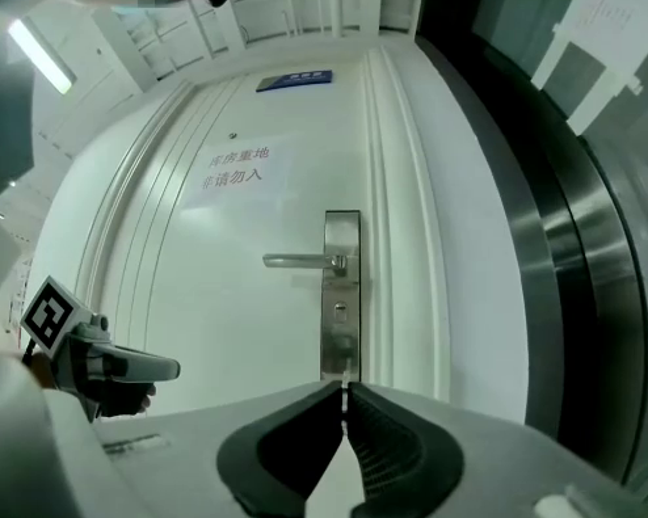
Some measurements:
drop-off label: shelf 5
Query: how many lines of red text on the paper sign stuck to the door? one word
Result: Two
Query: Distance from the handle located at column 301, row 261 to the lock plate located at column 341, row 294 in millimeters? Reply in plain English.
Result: Straight line: 91 millimetres.
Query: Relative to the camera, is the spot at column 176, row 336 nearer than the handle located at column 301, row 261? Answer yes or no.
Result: No
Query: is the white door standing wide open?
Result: No, it's shut.
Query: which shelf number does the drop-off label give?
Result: Shelf 5
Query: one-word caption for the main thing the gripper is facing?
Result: Door
